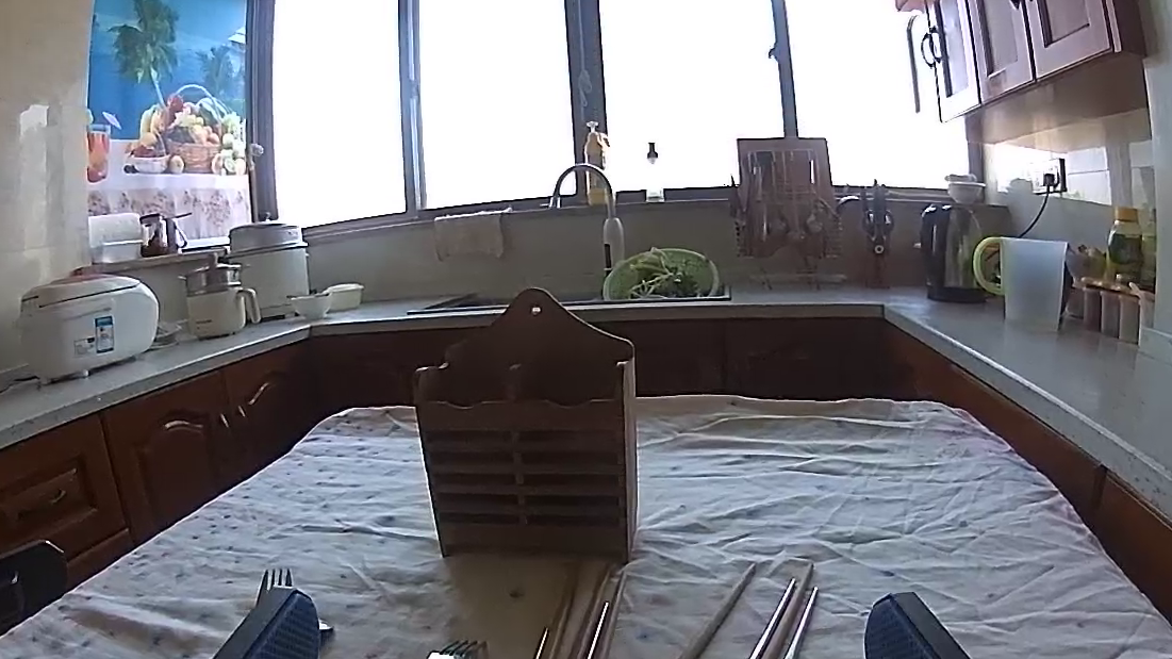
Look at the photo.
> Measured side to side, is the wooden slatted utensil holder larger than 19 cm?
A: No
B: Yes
A: No
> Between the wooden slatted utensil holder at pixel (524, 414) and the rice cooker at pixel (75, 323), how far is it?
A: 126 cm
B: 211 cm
A: 126 cm
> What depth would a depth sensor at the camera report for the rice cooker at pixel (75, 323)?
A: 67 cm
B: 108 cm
B: 108 cm
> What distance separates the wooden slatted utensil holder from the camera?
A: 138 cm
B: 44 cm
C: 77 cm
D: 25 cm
B: 44 cm
